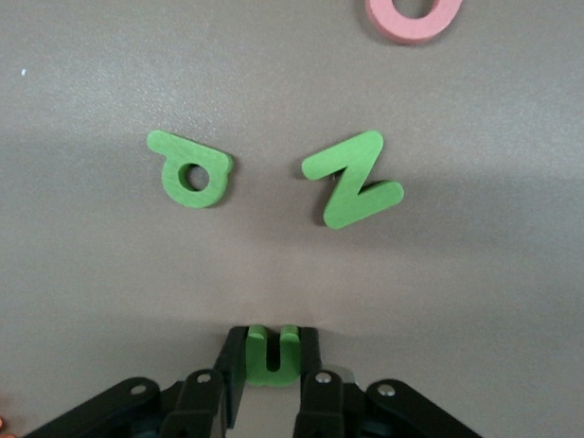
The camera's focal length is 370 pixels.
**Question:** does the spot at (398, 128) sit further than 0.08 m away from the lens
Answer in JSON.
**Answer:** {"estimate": true}

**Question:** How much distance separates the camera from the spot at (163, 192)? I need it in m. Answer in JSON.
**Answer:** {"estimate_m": 0.149}

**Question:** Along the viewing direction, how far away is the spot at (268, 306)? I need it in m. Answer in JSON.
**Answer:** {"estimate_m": 0.156}

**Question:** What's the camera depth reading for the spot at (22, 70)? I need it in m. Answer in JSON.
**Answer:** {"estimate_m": 0.143}

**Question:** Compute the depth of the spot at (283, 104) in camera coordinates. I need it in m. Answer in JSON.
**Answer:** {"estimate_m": 0.142}

